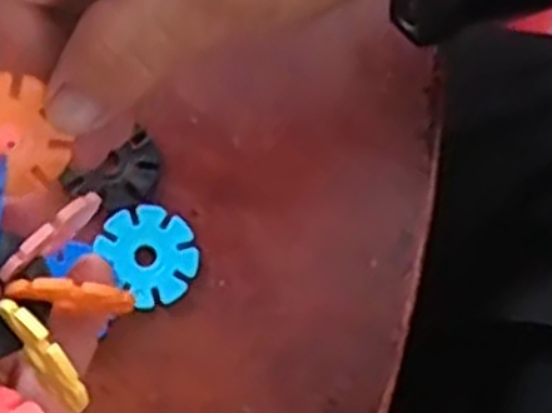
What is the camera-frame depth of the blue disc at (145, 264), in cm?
31.1
